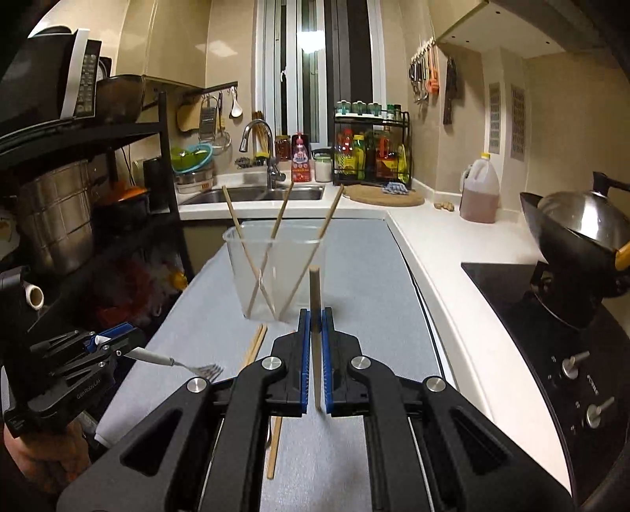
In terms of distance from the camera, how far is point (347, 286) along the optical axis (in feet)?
1.583

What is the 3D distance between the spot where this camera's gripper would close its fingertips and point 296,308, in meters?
0.263

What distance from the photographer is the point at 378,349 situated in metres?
0.333

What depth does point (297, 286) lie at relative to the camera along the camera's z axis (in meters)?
0.367

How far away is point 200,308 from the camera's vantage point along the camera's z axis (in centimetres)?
42.3

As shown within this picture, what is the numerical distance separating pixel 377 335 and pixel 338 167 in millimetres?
969

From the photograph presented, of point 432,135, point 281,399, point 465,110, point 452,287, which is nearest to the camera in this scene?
point 281,399

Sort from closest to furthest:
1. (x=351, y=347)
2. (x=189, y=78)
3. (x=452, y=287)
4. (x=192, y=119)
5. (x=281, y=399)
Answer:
(x=281, y=399), (x=351, y=347), (x=452, y=287), (x=189, y=78), (x=192, y=119)

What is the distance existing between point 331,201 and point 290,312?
1.923ft

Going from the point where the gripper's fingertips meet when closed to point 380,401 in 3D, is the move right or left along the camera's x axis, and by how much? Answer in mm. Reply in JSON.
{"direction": "right", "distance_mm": 18}

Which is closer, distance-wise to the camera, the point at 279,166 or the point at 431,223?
the point at 431,223

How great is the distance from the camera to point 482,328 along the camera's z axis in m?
0.277

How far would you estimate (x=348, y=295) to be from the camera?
1.496 feet

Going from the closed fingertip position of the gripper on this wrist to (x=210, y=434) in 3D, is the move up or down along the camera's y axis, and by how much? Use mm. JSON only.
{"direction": "down", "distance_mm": 20}

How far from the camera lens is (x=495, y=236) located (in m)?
0.583

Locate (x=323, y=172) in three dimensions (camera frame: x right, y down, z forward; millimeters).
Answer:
(49, -456, 1237)

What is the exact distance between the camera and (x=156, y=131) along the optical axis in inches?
24.98

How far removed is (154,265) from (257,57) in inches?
51.21

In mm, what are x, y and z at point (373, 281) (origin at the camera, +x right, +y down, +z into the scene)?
(122, 48, 490)

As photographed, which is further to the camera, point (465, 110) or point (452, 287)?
point (465, 110)

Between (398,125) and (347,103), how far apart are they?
28.1cm

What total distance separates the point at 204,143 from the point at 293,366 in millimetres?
1540

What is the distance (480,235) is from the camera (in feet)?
1.946

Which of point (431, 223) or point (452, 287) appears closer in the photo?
point (452, 287)

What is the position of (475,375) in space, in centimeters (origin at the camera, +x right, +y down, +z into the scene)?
(18.8, 13.7, 21.1)

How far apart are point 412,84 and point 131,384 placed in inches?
57.70

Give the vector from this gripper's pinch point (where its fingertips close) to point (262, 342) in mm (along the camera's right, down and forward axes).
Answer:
(-82, 94, 223)
